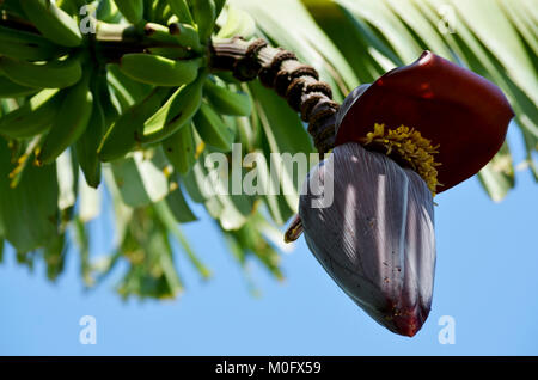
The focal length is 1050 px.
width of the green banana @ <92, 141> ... 2.4 centimetres
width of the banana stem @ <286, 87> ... 4.1 centimetres
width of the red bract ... 13.8 centimetres
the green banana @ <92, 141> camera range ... 117.5 centimetres
